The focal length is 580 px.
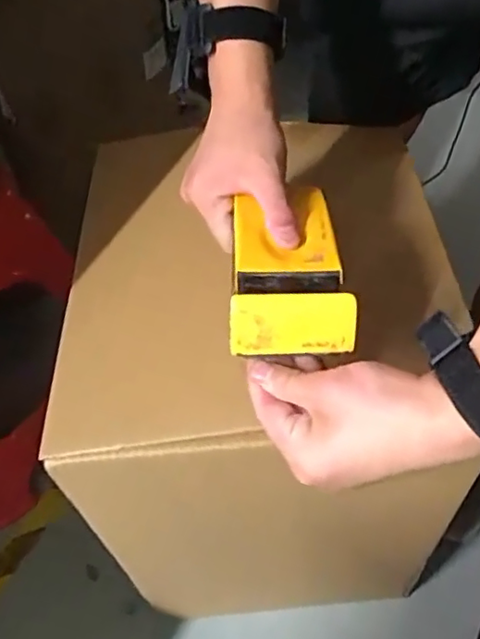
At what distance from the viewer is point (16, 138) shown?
0.952 meters

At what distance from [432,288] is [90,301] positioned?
0.292 meters

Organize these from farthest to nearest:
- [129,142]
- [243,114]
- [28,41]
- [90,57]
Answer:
[90,57]
[28,41]
[129,142]
[243,114]

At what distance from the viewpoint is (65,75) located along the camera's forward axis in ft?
3.340

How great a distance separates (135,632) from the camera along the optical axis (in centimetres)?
81.1

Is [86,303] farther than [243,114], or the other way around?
[86,303]

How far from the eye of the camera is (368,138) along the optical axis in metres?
0.615

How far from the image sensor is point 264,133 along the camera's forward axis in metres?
0.394

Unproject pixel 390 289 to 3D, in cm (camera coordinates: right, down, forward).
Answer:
(13.0, -2.6, 49.5)

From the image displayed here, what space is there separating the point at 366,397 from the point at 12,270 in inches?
22.82

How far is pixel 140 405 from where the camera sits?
0.431 meters

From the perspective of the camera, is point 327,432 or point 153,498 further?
point 153,498

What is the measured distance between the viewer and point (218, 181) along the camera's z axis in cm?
39.6

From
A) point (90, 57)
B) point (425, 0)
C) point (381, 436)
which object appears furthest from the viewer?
point (90, 57)

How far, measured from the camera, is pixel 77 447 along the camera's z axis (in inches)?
16.48

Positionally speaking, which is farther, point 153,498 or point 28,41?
point 28,41

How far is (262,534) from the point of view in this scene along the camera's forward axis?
26.03 inches

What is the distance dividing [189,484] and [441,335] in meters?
0.404

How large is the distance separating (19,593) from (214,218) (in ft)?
2.292

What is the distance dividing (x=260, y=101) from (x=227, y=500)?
1.426 feet

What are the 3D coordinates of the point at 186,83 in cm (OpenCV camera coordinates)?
(-4.1, -18.4, 44.9)

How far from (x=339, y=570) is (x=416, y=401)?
1.430ft

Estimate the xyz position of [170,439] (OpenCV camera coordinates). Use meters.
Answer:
(-0.048, 0.084, 0.414)
